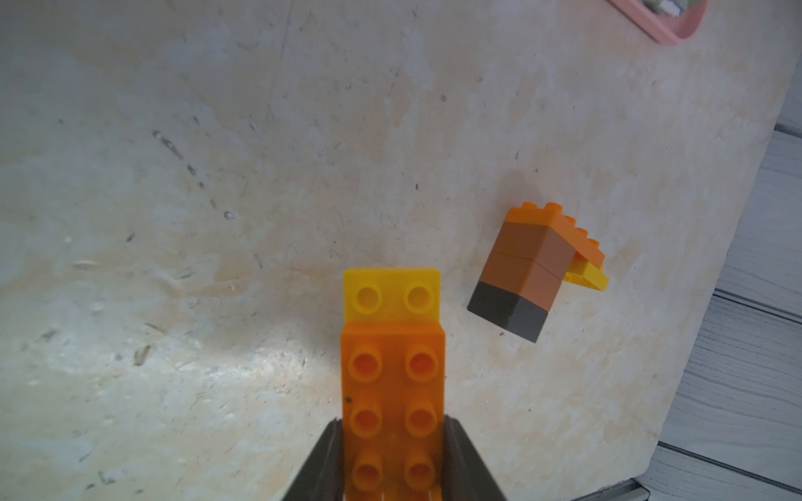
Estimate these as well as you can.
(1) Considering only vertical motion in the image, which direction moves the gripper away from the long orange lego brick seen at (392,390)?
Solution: down
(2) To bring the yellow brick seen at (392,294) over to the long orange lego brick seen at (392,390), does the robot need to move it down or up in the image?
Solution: down
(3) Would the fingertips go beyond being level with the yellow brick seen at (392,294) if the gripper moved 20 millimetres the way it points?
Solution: yes
